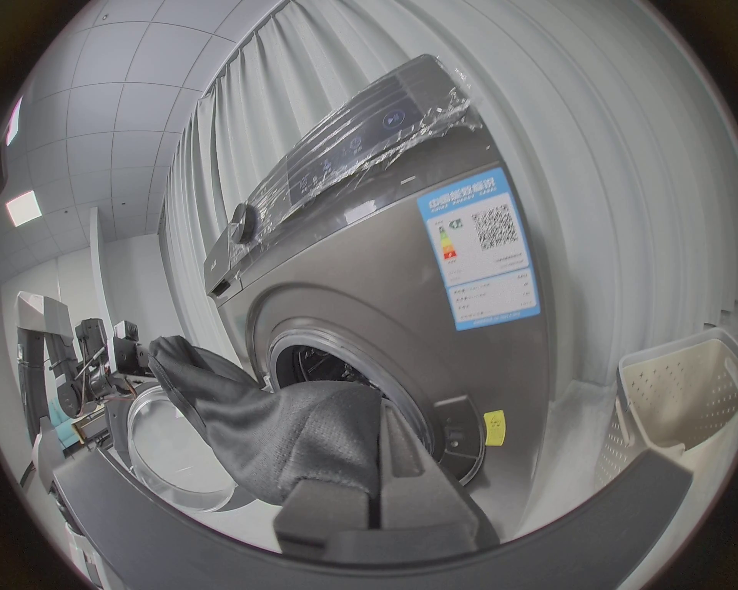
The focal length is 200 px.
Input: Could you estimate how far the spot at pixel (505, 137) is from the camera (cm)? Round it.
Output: 10
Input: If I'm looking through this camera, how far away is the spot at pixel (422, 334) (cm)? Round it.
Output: 18
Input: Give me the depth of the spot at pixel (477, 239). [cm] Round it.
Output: 13
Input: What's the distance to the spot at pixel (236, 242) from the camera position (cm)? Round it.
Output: 25
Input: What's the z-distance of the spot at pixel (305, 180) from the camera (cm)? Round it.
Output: 18
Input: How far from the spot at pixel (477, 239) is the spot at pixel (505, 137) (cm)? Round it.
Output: 8
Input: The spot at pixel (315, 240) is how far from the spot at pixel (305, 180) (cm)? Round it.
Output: 6
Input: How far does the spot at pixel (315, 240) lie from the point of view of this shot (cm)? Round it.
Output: 20
